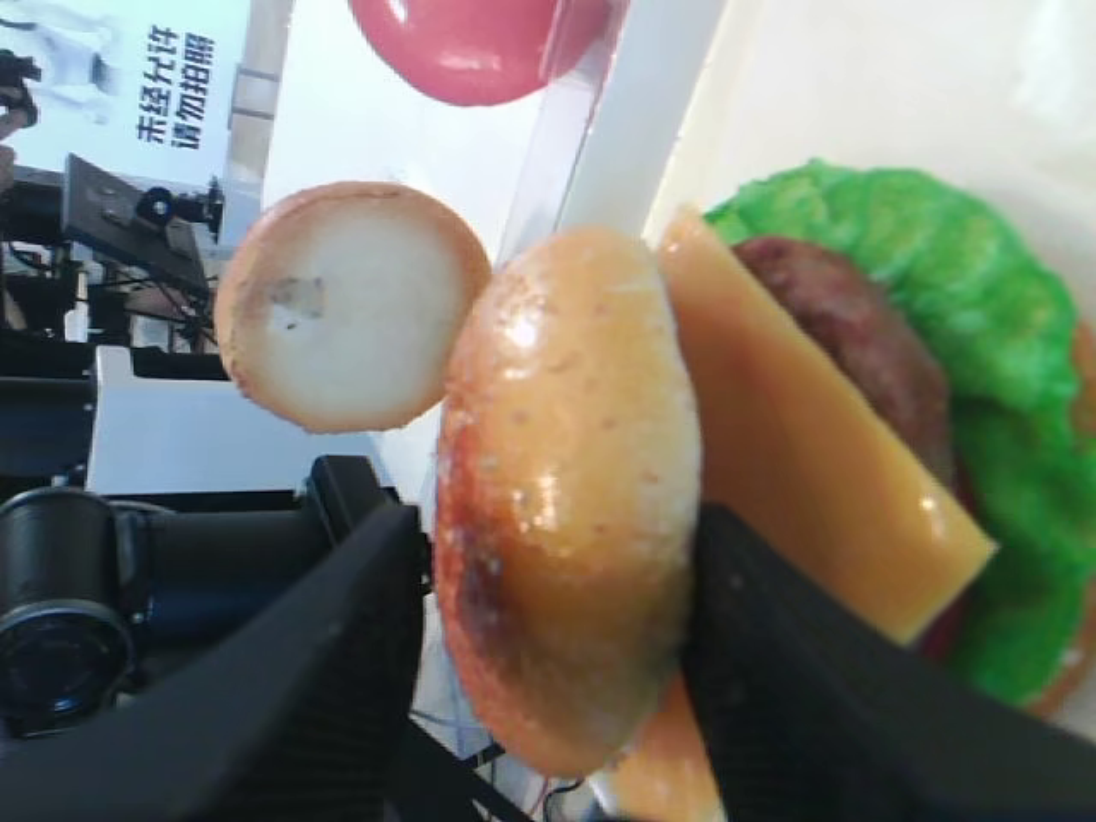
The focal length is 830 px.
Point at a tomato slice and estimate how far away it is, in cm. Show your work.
Position in the image: (470, 52)
Edge pixels: (377, 53), (584, 53)
Size in the image = 584 - 377 = 207 px
Physical size ≈ 6.0 cm
Distance from the camera = focal length * physical size / size in the image = 830 * 6.0 / 207 = 24.1 cm
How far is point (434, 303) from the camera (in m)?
0.292
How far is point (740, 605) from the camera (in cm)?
9.2
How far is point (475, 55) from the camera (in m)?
0.244
